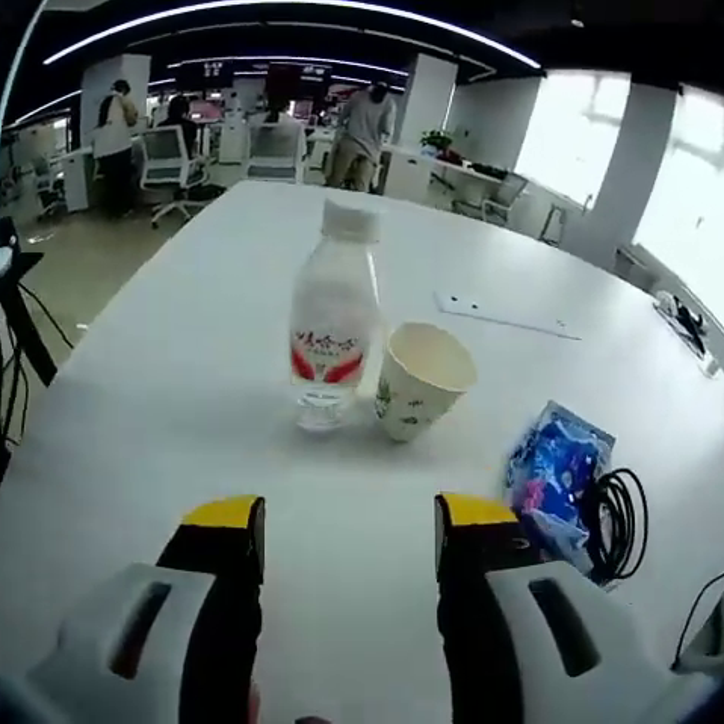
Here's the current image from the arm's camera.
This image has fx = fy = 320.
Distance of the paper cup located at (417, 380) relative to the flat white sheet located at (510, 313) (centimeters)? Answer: 35.4 cm
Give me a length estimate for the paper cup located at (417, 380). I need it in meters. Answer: 0.088 m
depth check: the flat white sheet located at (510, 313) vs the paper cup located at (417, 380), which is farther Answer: The flat white sheet
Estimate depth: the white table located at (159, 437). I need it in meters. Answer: 0.220 m
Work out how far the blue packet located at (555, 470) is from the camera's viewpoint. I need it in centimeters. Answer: 22.7 cm
